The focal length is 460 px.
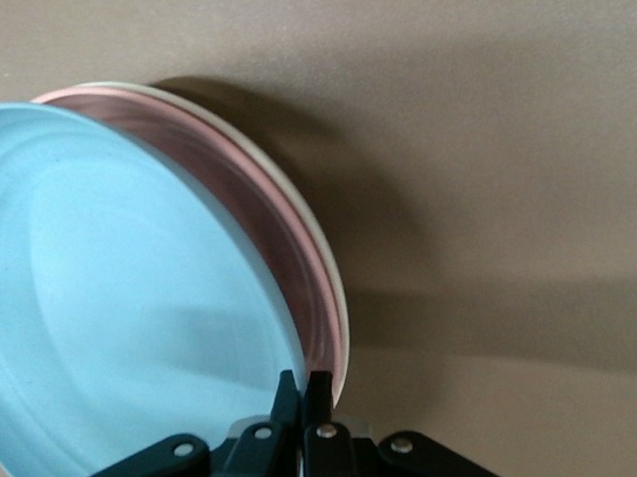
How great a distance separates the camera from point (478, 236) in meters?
0.173

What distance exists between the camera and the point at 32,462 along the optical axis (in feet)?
0.749

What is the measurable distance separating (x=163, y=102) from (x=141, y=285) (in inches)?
3.00

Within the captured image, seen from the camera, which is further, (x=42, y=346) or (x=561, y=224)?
(x=42, y=346)

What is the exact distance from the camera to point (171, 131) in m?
0.162

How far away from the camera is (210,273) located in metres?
0.173

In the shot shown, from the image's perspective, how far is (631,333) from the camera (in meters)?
0.164

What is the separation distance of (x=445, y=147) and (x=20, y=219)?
178mm

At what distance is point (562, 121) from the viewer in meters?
0.147

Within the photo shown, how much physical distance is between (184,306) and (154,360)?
3.6 centimetres

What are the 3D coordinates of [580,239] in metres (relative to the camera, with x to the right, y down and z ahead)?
(0.094, 0.000, 0.159)

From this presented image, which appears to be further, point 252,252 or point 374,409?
point 374,409

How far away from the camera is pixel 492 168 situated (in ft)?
0.530

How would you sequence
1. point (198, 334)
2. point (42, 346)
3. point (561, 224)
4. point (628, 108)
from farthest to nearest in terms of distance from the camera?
point (42, 346) → point (198, 334) → point (561, 224) → point (628, 108)

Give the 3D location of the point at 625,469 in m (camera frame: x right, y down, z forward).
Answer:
(0.130, 0.098, 0.187)

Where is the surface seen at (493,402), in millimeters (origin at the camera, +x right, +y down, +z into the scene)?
(78, 73, 200)

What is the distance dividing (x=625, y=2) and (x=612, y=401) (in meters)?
0.147

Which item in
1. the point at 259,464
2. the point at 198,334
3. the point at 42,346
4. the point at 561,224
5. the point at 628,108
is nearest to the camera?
the point at 259,464

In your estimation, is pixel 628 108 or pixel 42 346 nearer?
pixel 628 108

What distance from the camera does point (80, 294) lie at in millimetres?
205

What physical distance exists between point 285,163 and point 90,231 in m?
0.084

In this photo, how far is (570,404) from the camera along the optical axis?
0.186m

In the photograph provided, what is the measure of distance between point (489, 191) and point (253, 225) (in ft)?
0.286
